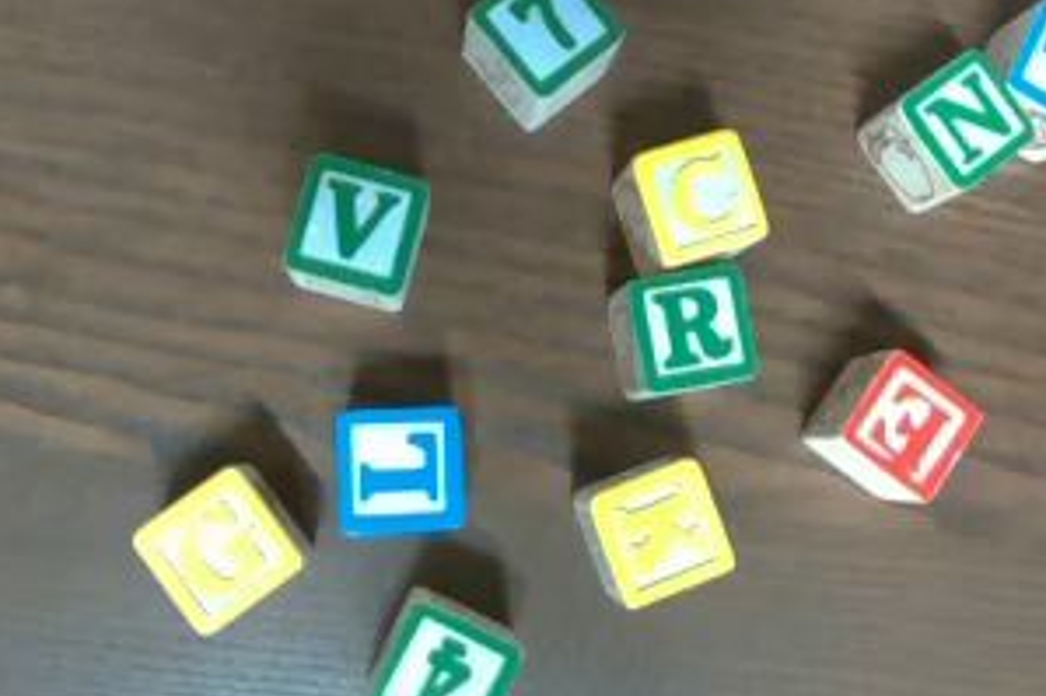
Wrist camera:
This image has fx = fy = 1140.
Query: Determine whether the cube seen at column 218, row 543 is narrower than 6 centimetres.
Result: Yes.
